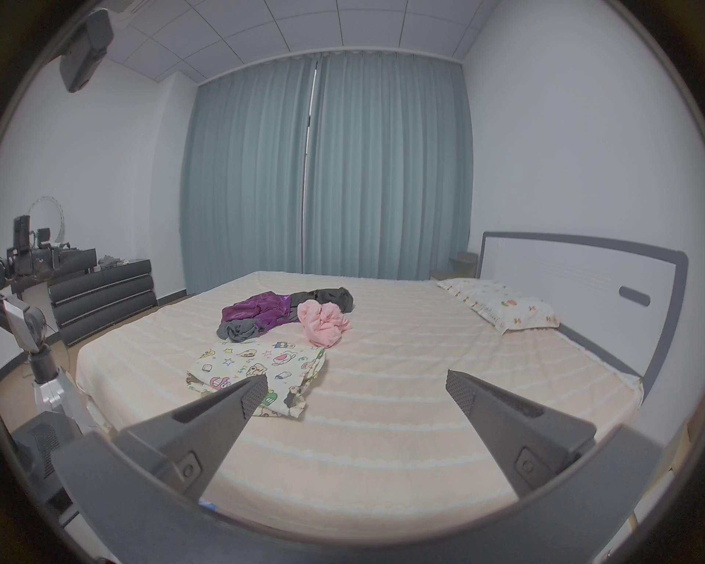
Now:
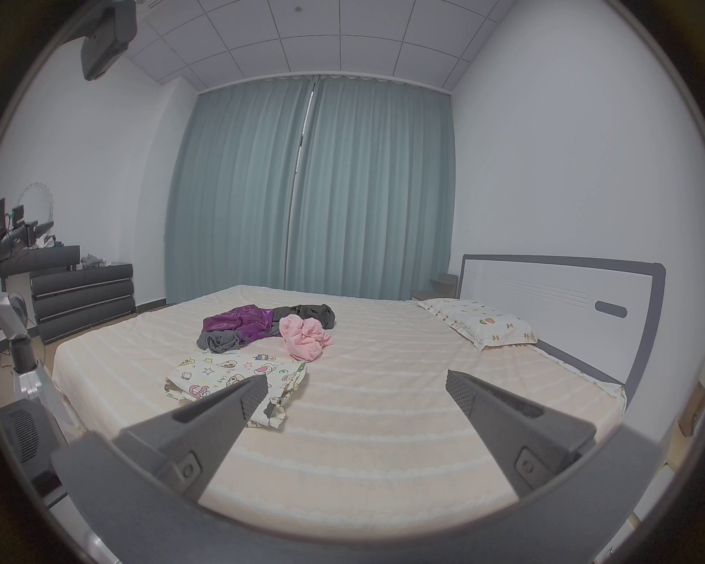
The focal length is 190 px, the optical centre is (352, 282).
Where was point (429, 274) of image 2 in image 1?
[448, 252]
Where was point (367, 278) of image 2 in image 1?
[385, 259]
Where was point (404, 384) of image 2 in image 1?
[424, 369]
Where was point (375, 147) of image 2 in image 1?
[386, 122]
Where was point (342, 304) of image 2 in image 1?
[360, 286]
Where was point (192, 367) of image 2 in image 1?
[212, 359]
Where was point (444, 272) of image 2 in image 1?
[464, 250]
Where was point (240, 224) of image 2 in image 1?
[253, 211]
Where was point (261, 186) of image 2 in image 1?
[271, 171]
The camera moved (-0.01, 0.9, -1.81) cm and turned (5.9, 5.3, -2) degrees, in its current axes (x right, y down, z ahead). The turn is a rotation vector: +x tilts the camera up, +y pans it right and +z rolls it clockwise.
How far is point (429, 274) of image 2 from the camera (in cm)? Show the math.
Same point in image 1: (448, 252)
Lens distortion: small
Corrected for the turn = (448, 252) rotated by (-5.9, -5.3, 2) degrees = (427, 276)
Shift in x = 427 - 429 = -2 px, too small to triangulate
Depth ≈ 190.8 cm
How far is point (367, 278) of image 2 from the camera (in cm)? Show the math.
Same point in image 1: (385, 259)
Lens distortion: small
Corrected for the turn = (385, 259) rotated by (-5.9, -5.3, 2) degrees = (367, 280)
Shift in y = 280 - 278 = 2 px, too small to triangulate
Depth ≈ 183.9 cm
